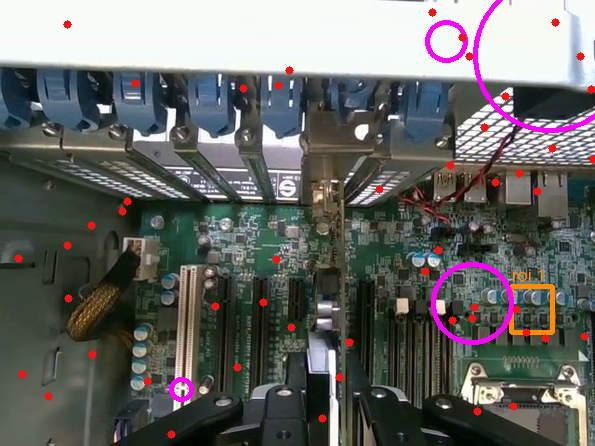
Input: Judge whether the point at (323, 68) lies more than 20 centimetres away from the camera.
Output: no
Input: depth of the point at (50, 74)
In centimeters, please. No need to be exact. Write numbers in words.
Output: ten centimetres
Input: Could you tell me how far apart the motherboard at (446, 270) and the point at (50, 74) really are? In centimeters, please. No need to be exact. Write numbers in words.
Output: twenty-one centimetres
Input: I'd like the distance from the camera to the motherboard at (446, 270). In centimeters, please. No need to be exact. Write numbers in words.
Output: twenty-two centimetres
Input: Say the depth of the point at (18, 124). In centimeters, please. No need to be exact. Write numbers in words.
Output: eleven centimetres
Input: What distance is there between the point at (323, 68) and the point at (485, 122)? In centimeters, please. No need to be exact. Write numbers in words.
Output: nine centimetres
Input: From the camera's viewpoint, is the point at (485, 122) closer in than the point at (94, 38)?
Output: no
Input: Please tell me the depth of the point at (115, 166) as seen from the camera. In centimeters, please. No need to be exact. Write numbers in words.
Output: thirteen centimetres
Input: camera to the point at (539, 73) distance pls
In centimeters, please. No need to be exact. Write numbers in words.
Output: seven centimetres
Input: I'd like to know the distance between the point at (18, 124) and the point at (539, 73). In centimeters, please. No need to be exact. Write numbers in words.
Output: fourteen centimetres
